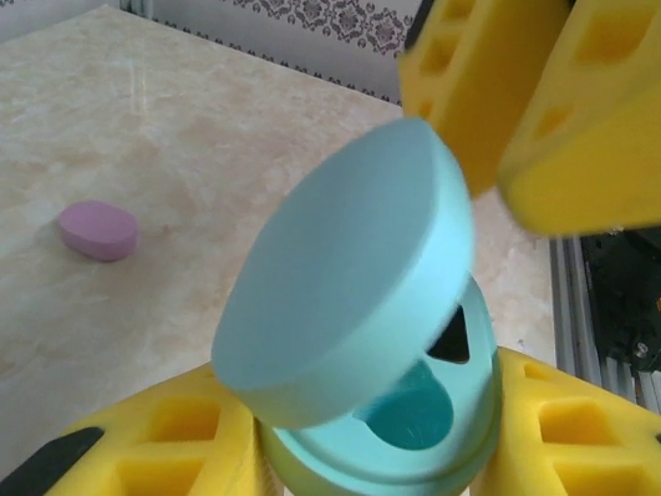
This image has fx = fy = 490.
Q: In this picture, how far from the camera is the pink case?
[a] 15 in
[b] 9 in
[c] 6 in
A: [a]
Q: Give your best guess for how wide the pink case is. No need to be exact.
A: 2 in
